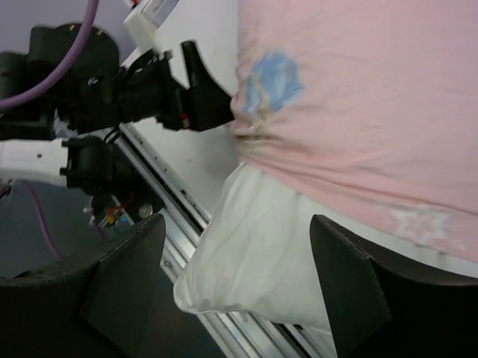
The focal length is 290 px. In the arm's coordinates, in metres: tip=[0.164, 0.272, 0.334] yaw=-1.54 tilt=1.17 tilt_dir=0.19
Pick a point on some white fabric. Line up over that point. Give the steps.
White fabric: pixel (261, 253)
Spot straight below the gripper: (285, 237)
Gap right in the image ≈ -0.024 m
Gap up in the image ≈ -0.014 m
Image right, in the arm's axes = (cos(yaw), sin(yaw)) = (cos(-1.54), sin(-1.54)) = (0.031, -1.000)
Image up, in the arm's axes = (-sin(yaw), cos(yaw)) = (1.000, 0.031)
Move = gap right * image right + gap up * image up = -0.024 * (0.031, -1.000) + (-0.014) * (1.000, 0.031) = (-0.015, 0.024) m
Target = tip + move = (0.164, 0.272) + (-0.015, 0.024) = (0.149, 0.296) m
Distance to move = sqrt((-0.015)^2 + 0.024^2) = 0.028 m
Lined up before moving (within 0.02 m)? 0.028 >= 0.02, so no
